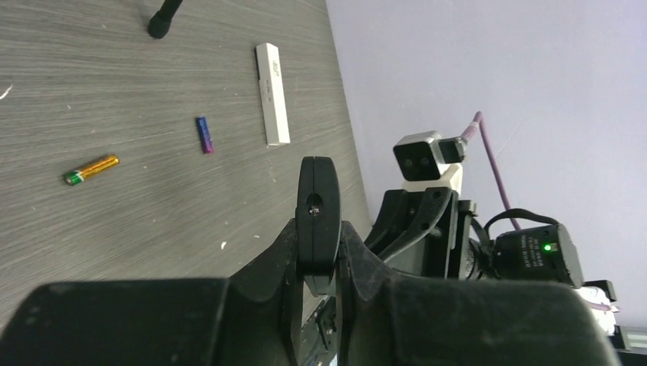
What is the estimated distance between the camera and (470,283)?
0.112 ft

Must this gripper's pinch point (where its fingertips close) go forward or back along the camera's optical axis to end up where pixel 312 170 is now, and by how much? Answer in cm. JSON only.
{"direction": "back", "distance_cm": 4.4}

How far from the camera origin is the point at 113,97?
30.0 centimetres

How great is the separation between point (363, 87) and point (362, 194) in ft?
0.878

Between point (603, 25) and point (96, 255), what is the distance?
0.882 metres

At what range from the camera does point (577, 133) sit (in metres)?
0.683

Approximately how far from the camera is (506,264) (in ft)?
0.954

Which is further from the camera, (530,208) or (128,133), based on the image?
(530,208)

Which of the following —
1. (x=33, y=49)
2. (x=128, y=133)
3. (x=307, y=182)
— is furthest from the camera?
(x=128, y=133)

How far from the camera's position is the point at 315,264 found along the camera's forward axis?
0.310 feet

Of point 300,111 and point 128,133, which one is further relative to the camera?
point 300,111

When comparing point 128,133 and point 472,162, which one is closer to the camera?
point 128,133

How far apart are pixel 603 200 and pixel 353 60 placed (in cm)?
63.3

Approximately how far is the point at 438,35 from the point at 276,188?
0.519 metres

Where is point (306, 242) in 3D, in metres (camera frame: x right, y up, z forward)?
(-0.005, -0.017, 0.096)

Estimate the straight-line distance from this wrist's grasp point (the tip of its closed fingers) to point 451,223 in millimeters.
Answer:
155

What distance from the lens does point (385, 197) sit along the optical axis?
1.003ft

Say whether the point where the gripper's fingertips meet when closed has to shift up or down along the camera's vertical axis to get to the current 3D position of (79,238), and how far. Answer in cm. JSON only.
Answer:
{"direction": "down", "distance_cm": 2.5}

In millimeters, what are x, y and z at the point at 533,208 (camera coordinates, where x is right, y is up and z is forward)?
(481, -57, 749)

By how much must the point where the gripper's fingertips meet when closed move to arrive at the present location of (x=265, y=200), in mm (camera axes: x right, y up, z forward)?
(-82, -7, 335)

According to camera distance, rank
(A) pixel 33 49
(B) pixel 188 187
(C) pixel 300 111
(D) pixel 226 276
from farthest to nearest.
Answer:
(C) pixel 300 111 → (D) pixel 226 276 → (B) pixel 188 187 → (A) pixel 33 49

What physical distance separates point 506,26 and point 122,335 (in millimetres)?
836

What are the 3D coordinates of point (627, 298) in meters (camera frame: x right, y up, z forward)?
(0.676, -0.255, 0.727)

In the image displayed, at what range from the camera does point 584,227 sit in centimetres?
72.2

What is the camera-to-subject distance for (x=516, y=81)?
0.698 metres

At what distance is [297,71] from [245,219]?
0.317 meters

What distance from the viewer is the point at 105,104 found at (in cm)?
29.4
